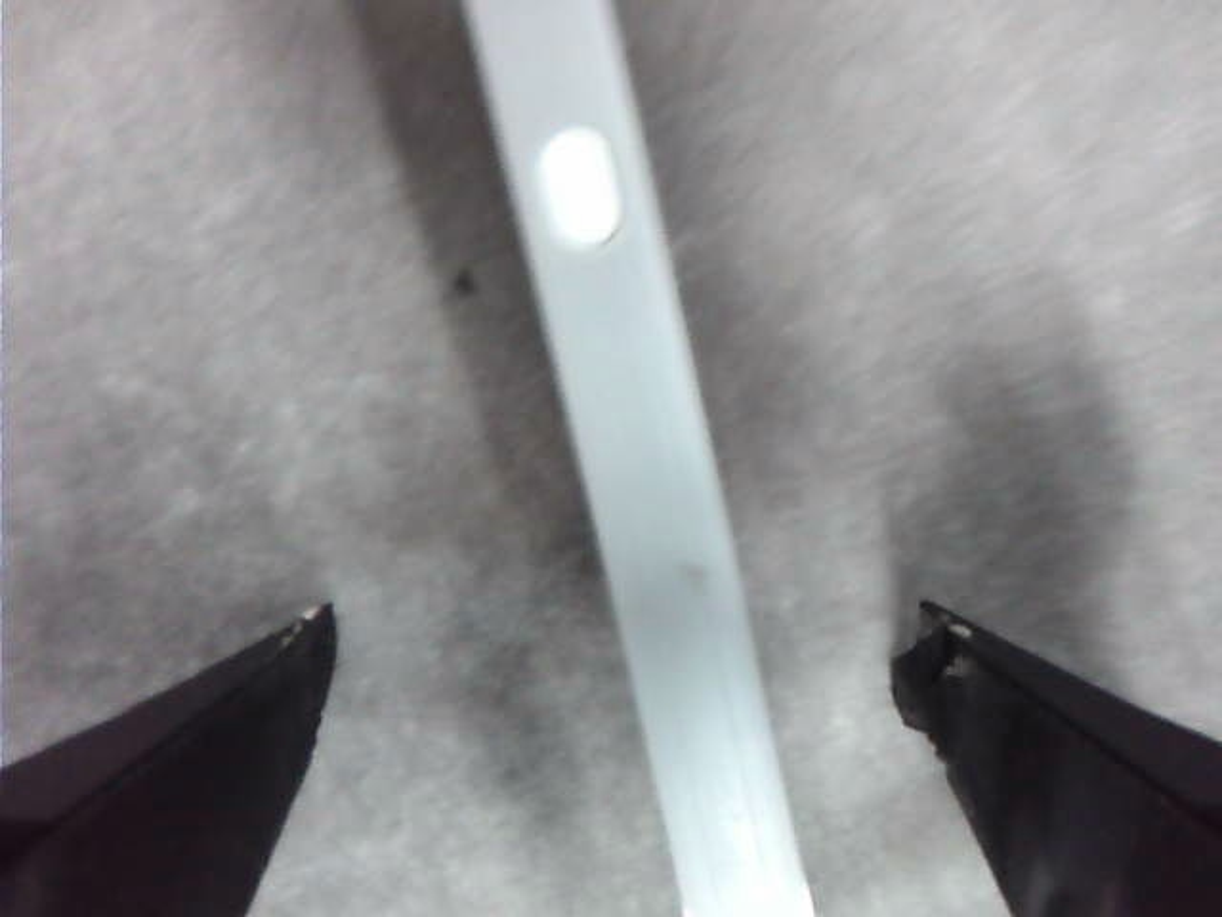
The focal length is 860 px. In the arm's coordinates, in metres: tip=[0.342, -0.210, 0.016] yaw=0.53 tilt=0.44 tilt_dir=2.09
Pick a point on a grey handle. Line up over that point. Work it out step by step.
Grey handle: at (638, 518)
Spot straight below the gripper: (624, 635)
Gap right in the image ≈ 0.002 m
Gap up in the image ≈ 0.017 m
Image right, in the arm's axes = (cos(yaw), sin(yaw)) = (cos(0.53), sin(0.53)) = (0.863, 0.506)
Image up, in the arm's axes = (-sin(yaw), cos(yaw)) = (-0.506, 0.863)
Move = gap right × image right + gap up × image up = 0.002 × (0.863, 0.506) + 0.017 × (-0.506, 0.863) = (-0.007, 0.016) m
Goal = tip + move = (0.342, -0.210) + (-0.007, 0.016) = (0.335, -0.194) m
Length of the move = √((-0.007)² + 0.016²) = 0.017 m
Already lined up (within 0.02 m)? 0.017 < 0.02, so yes
